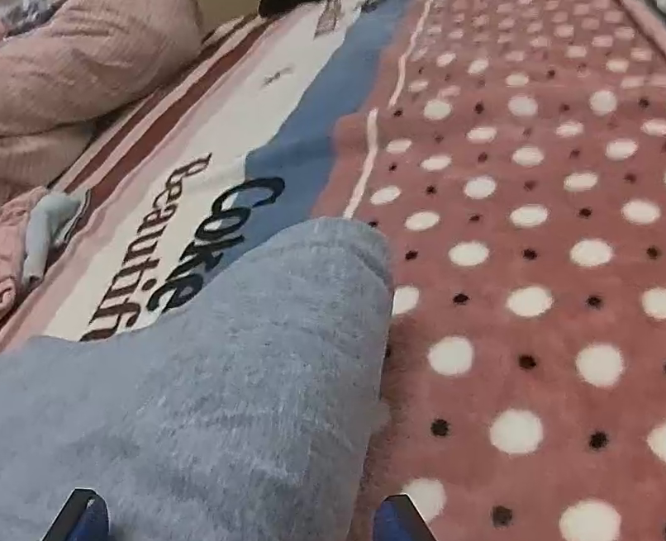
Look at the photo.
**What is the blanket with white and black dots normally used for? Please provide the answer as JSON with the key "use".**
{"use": "covering a bed and keeping a person warm"}

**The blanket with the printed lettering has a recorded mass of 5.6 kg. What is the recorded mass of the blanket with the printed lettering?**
The recorded mass of the blanket is 5.6 kg.

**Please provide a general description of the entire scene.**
A plain grey fabric item lies in the foreground on a soft blanket that has a dotted reddish-pink section, coloured stripes and dark lettering. Pink fabric items are bunched up along the left side. The tips of a gripper are visible at the bottom edge of the image.

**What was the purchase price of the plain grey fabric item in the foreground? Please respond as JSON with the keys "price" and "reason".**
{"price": null, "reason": "The purchase price cannot be determined from the photo."}

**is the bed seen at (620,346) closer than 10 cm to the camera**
No

